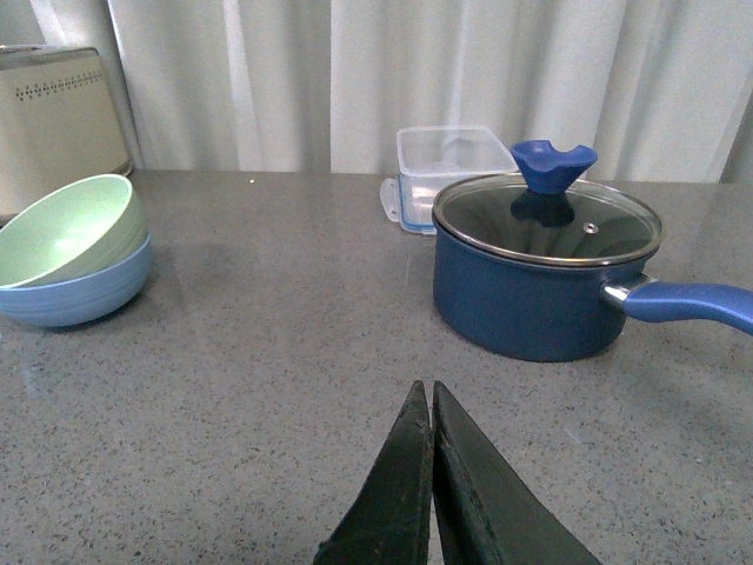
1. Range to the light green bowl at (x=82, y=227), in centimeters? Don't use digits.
forty-two centimetres
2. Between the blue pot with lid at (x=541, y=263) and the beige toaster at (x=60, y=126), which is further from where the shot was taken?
the beige toaster
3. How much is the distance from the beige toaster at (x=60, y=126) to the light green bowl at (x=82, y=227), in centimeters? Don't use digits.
twenty-two centimetres
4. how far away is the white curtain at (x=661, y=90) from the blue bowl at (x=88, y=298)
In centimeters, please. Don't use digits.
seventy-three centimetres
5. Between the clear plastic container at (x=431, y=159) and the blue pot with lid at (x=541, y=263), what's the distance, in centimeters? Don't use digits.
forty-five centimetres
